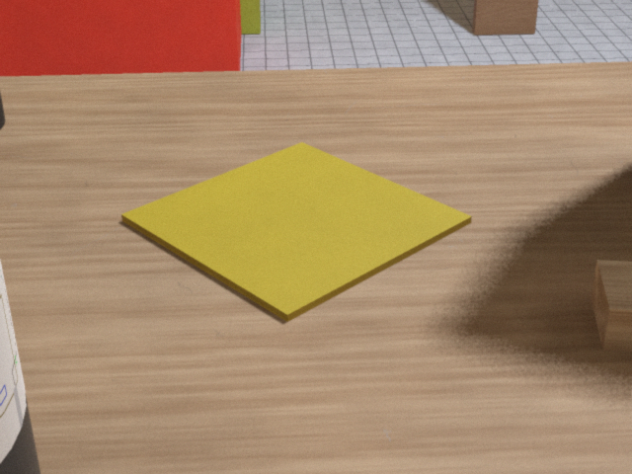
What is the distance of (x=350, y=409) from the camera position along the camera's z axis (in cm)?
30.9

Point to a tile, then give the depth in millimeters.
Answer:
[295, 227], 401 millimeters

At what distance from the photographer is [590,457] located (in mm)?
290

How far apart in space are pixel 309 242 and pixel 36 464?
161 millimetres

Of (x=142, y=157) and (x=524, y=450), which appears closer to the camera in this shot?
(x=524, y=450)

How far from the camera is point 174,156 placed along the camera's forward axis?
467 millimetres

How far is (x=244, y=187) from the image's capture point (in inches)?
17.02

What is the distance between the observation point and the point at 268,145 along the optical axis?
47.7 cm

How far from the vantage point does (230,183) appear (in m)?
0.44

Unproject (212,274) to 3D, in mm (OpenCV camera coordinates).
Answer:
(-39, 14, 375)

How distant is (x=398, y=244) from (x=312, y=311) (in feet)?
0.17

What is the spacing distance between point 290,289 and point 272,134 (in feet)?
0.47

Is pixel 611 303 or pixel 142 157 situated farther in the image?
pixel 142 157

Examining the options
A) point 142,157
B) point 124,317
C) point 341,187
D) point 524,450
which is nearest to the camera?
point 524,450

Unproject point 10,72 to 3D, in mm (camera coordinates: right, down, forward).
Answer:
(-671, -361, 2200)

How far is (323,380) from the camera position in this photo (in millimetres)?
321

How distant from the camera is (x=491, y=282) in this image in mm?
371

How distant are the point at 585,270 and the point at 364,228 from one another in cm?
8.6
